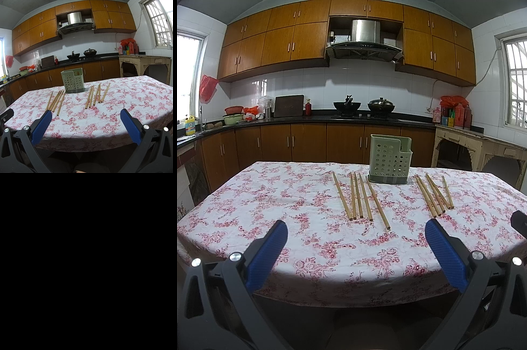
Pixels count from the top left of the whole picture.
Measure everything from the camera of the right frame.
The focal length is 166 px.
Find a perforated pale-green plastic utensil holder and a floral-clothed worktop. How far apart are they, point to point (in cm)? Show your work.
Perforated pale-green plastic utensil holder: pixel (390, 162), depth ≈ 49.9 cm
Floral-clothed worktop: pixel (303, 215), depth ≈ 34.0 cm
Gap across the image ≈ 25.1 cm
Depth gap = 49.9 − 34.0 = 15.9 cm
Total distance = √(gap across the image² + depth gap²) = √(25.1² + 15.9²) = 29.7 cm
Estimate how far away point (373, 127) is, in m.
1.622
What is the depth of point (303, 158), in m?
1.701
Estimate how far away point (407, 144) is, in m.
0.529
